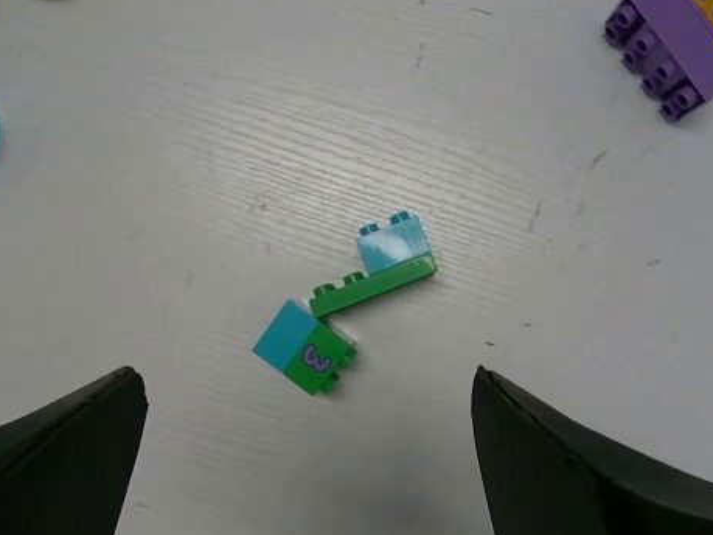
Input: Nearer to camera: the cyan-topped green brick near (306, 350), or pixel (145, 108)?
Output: The cyan-topped green brick near (306, 350)
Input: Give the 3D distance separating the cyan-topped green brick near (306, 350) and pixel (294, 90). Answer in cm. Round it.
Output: 14 cm
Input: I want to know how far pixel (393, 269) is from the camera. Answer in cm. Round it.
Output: 29 cm
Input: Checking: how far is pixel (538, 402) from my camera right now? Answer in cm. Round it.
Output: 12 cm
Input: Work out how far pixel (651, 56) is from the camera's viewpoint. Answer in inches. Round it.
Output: 12 in
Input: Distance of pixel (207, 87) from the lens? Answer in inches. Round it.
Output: 13 in
